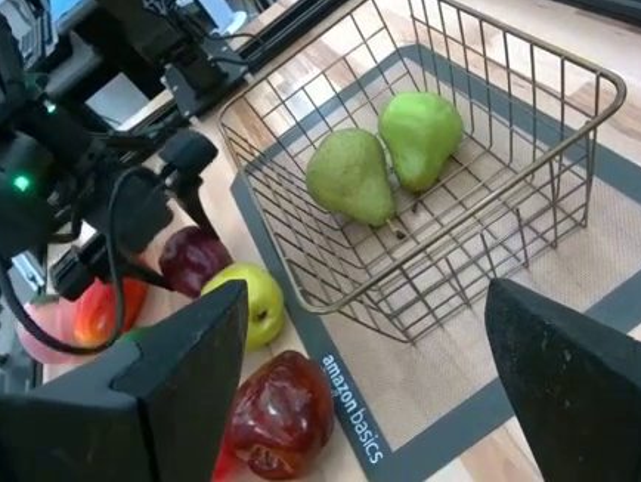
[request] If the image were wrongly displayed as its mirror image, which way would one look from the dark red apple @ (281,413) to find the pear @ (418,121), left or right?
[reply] left
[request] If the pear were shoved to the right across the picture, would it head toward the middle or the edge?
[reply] the edge
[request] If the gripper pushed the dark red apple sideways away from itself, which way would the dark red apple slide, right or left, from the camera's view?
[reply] left
